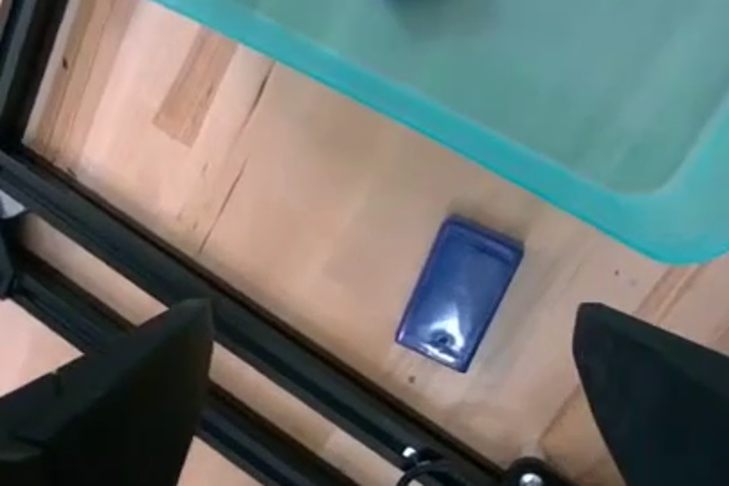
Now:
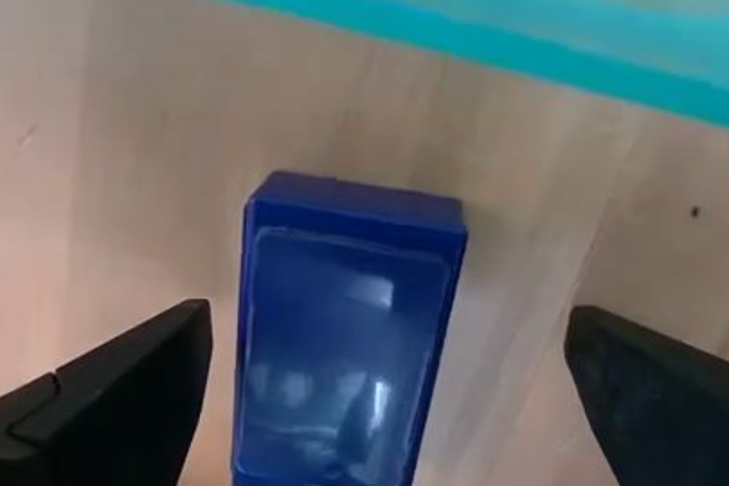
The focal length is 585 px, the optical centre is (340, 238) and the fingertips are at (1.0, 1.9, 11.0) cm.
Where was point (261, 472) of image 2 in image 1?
[410, 335]
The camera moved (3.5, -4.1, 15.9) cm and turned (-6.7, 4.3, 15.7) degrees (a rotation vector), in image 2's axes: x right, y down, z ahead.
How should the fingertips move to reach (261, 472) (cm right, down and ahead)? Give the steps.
In image 1: (410, 335)
Lens distortion: small
Without the rotation = (410, 335) rotated by (6.7, -4.3, -15.7) degrees = (380, 250)
Parallax in y = 250 - 472 = -222 px
Pixels from centre = 250 - 238 = 12 px
Depth = (focal length * move down - pixels from centre * move ahead) / parallax = (585 * (-4.1) - 12 * 15.9) / (-222) = (-2398.5 - 190.8) / (-222) = -2589.3 / (-222) = 11.7 cm
Right of the camera = (x - centre x) * depth / focal length = (261 - 340) * 11.7 / 585 = -1.6 cm
Down from the camera = (y - centre y) * depth / focal length = (472 - 238) * 11.7 / 585 = 4.7 cm
From the fingertips = (right, down, depth) - fingertips = (-1.6, 4.7, 11.7) - (1.0, 1.9, 11.0) = (-2.6, 2.8, 0.7) cm
Between the fingers? no
